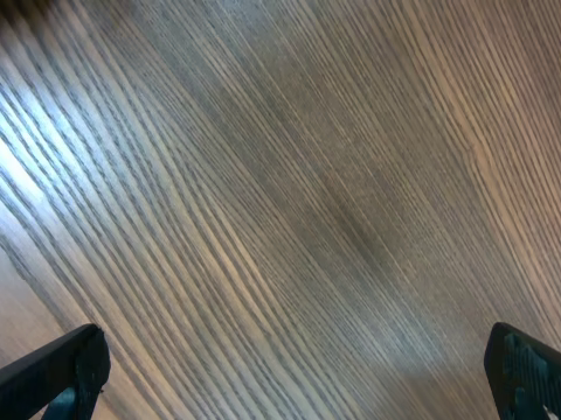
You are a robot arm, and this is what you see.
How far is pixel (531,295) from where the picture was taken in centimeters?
20.8cm

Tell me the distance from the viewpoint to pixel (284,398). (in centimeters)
22.5cm

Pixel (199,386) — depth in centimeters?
22.3cm

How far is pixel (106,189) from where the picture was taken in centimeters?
19.7cm

